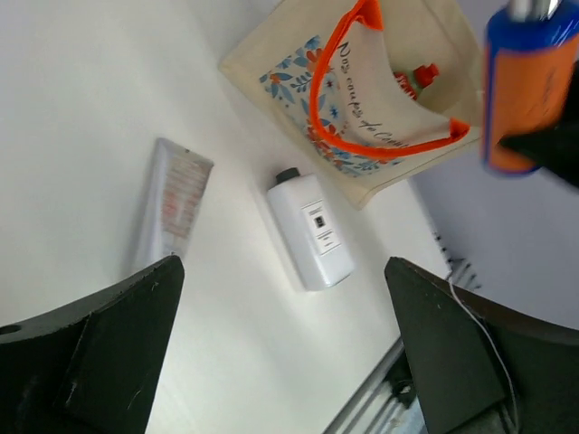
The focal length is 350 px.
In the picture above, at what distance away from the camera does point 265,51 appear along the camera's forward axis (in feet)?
1.592

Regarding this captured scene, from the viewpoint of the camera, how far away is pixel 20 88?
0.361 meters

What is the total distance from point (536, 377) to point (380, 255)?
23.63 inches

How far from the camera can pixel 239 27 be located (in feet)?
1.886

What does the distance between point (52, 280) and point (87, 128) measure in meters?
0.170

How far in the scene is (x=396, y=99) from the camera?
0.395 metres

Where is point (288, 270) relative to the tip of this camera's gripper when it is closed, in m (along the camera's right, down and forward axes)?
(-0.002, 0.054, 0.362)

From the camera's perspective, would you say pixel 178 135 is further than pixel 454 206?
No

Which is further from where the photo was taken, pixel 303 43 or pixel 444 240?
pixel 444 240

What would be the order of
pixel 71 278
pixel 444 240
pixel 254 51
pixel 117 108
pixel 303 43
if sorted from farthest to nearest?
pixel 444 240 > pixel 254 51 > pixel 303 43 > pixel 117 108 > pixel 71 278

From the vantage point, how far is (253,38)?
477 millimetres

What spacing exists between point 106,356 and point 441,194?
838 millimetres

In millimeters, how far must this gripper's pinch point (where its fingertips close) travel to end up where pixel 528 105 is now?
239

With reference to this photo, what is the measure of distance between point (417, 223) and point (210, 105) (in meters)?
0.489

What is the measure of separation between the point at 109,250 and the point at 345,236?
36.7 cm

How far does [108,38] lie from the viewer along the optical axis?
1.417ft

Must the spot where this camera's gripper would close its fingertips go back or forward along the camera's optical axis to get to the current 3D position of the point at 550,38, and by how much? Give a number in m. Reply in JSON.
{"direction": "forward", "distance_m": 0.082}

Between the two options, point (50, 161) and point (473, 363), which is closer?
point (473, 363)

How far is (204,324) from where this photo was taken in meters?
0.416

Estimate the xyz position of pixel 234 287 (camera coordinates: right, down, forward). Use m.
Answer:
(-0.072, 0.086, 0.453)

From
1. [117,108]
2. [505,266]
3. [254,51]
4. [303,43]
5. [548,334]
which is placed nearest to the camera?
[548,334]

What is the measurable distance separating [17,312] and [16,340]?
0.326m

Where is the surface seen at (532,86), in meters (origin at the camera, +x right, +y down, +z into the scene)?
(0.175, -0.097, 0.252)

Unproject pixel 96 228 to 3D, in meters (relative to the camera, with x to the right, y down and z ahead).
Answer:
(-0.206, 0.008, 0.371)

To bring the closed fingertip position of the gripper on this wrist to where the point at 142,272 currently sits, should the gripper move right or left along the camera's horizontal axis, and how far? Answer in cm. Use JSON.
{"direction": "left", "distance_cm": 4.9}

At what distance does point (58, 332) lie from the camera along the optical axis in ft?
0.233

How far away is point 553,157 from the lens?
0.282 m
